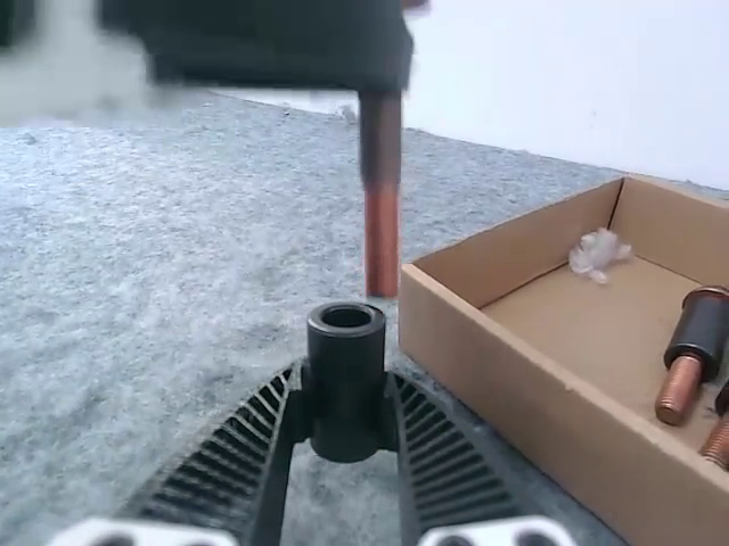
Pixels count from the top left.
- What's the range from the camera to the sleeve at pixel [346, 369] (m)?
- 0.114 metres.
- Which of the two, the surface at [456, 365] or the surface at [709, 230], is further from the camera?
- The surface at [709, 230].
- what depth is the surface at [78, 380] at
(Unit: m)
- 0.188 metres.
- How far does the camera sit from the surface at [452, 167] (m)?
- 0.407 metres.
